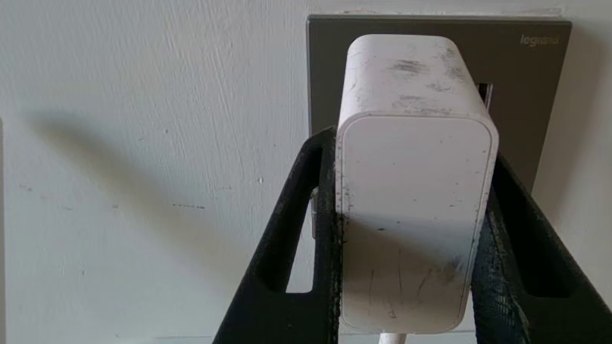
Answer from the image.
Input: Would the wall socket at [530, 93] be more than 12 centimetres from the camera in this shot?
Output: Yes.
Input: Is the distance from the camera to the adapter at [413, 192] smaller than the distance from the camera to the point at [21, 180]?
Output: Yes.
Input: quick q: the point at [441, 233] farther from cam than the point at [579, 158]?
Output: No.
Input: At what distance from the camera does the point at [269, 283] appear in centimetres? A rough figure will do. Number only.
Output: 9
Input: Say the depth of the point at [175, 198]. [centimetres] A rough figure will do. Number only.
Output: 21
